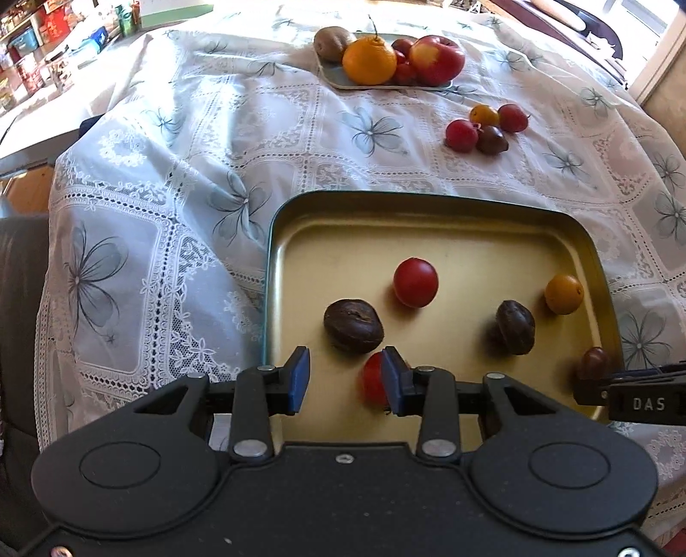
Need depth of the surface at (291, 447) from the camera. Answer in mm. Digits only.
61
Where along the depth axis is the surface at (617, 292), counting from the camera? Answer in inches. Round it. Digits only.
10
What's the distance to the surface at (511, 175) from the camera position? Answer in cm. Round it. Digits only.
31
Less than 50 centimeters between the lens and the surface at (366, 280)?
Yes.
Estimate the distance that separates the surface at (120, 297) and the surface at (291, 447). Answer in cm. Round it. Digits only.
17
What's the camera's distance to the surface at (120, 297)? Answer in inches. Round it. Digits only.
7
